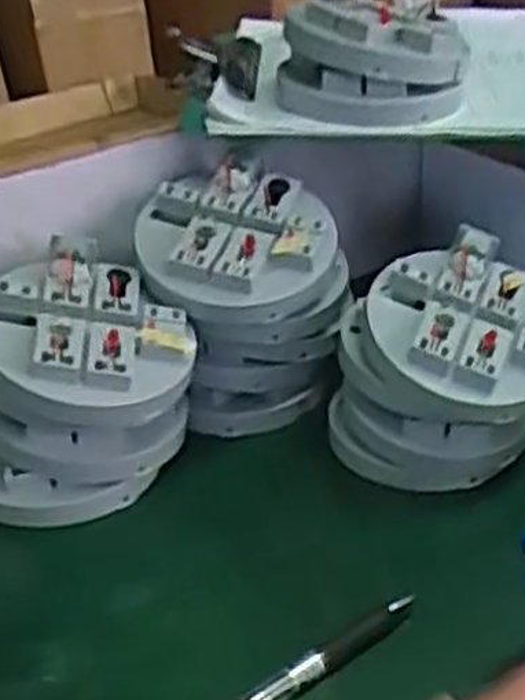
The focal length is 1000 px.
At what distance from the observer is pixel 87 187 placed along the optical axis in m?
0.553

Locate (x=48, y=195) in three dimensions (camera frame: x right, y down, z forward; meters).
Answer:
(-0.106, -0.075, 0.538)

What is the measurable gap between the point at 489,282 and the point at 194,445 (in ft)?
0.592

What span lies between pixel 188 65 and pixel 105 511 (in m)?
0.264

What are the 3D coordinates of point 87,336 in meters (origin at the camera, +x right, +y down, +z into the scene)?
(-0.082, -0.005, 0.494)

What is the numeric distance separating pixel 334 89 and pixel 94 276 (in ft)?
0.528

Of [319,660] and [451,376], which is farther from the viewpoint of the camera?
[451,376]

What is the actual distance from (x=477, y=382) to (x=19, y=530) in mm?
239

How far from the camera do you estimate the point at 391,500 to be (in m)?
0.507

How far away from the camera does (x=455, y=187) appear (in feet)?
2.101

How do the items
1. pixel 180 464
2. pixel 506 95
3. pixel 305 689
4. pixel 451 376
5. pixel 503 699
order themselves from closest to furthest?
1. pixel 503 699
2. pixel 305 689
3. pixel 451 376
4. pixel 180 464
5. pixel 506 95

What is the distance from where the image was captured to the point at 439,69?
55.2 cm

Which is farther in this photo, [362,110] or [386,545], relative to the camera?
[362,110]

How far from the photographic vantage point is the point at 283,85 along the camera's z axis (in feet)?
1.959

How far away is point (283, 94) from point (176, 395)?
0.188 m

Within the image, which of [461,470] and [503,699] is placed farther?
[461,470]

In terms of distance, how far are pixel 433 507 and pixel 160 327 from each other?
6.43 inches

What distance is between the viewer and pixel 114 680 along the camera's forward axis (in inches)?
16.25

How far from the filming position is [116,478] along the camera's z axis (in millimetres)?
499

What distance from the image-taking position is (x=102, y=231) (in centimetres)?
56.6

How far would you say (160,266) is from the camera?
52.4 centimetres

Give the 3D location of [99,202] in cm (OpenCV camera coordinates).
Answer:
(-8.5, -7.6, 56.3)

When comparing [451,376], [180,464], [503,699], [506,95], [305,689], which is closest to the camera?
[503,699]
